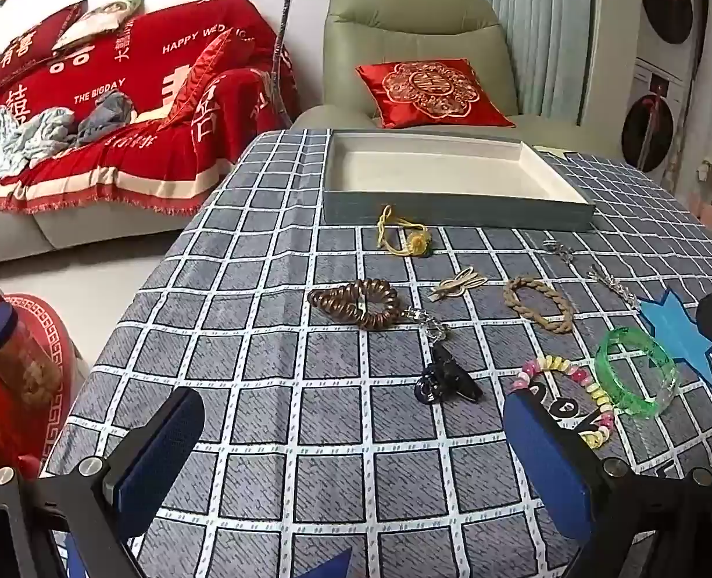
Compute the depth of the spot at x=265, y=383 in camera coordinates. [mm] 200
Looking at this photo, is the spot at x=601, y=293 or the spot at x=300, y=555 farther from where the picture was taken? spot at x=601, y=293
is the spot at x=590, y=354 nearer to camera compared to the spot at x=117, y=284 yep
What's the length of the vector from the spot at x=265, y=383 to the spot at x=590, y=354 in mm? 218
